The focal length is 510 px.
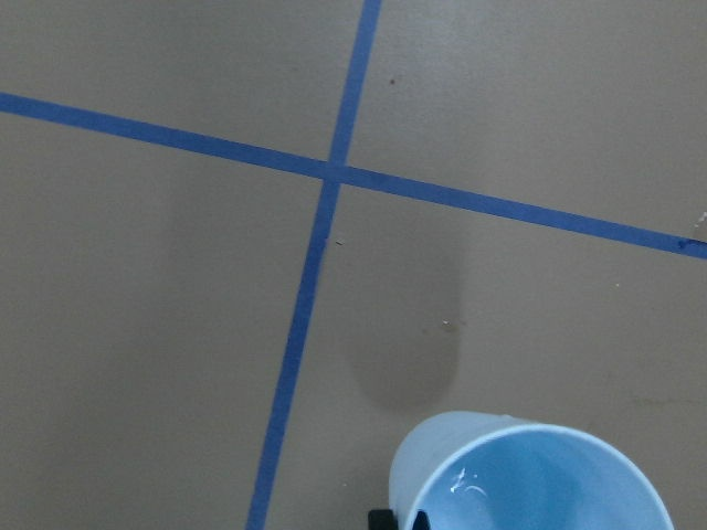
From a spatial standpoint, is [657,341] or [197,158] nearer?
[197,158]

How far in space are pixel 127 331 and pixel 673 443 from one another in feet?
1.052

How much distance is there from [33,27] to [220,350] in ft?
0.659

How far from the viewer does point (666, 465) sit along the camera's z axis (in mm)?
301

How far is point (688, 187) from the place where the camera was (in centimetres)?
30.4

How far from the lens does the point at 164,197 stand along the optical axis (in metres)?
0.277

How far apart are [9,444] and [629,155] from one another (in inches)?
15.02

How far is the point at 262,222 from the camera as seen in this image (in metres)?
0.281

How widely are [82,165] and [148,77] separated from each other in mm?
59

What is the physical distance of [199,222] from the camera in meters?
0.278

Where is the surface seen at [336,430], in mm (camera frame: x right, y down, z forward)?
(-10, 93, 284)

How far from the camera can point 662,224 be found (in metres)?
0.303

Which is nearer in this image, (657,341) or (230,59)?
(230,59)

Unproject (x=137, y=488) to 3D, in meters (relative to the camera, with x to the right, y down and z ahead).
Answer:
(-0.116, 0.121, 0.274)

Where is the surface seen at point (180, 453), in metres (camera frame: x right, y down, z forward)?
(-0.094, 0.103, 0.276)

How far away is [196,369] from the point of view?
0.277 meters

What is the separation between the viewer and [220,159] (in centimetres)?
28.0

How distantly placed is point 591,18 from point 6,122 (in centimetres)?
33.4

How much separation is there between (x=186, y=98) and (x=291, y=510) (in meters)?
0.234

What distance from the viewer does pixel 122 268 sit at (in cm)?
27.4

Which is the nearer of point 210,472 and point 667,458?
point 210,472
